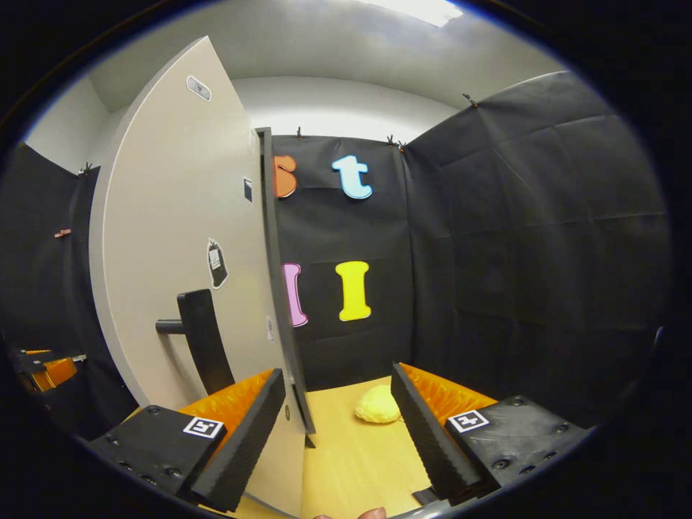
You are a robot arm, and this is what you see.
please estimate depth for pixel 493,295 Maybe 60 cm.
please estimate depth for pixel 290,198 Maybe 82 cm.
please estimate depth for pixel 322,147 Maybe 88 cm.
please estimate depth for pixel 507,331 Maybe 54 cm.
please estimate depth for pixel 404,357 Maybe 93 cm.
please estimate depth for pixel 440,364 Maybe 79 cm.
